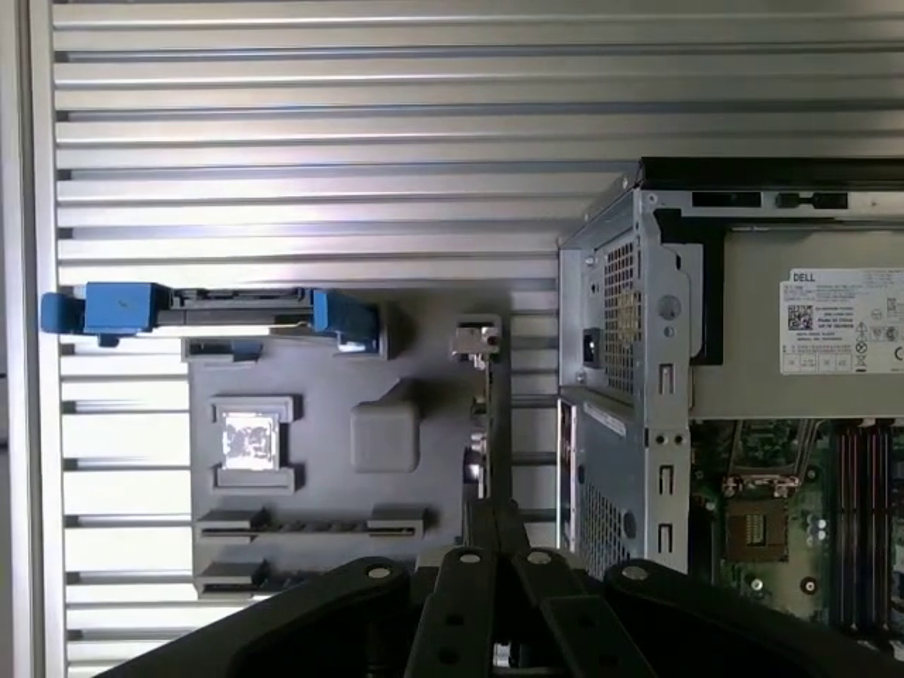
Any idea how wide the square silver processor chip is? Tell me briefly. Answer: 37 mm
